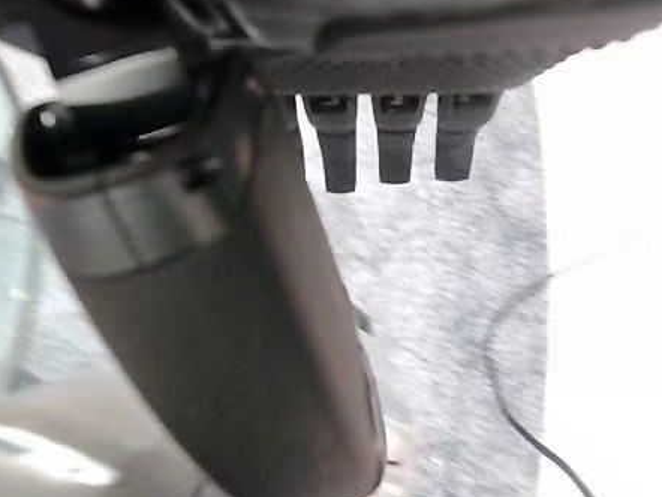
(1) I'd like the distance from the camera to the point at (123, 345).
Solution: The camera is 6.4 centimetres from the point at (123, 345).
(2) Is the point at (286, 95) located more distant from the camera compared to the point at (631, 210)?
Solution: No.
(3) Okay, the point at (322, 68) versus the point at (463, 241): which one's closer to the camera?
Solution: That's the point at (322, 68).
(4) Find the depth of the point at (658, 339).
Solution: Around 57.8 centimetres.
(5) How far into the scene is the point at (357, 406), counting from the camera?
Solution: It's 9.5 centimetres away.
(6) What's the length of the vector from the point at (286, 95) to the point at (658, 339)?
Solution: Looks like 68.0 centimetres.
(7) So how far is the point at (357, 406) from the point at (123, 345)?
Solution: Close to 5.0 centimetres.
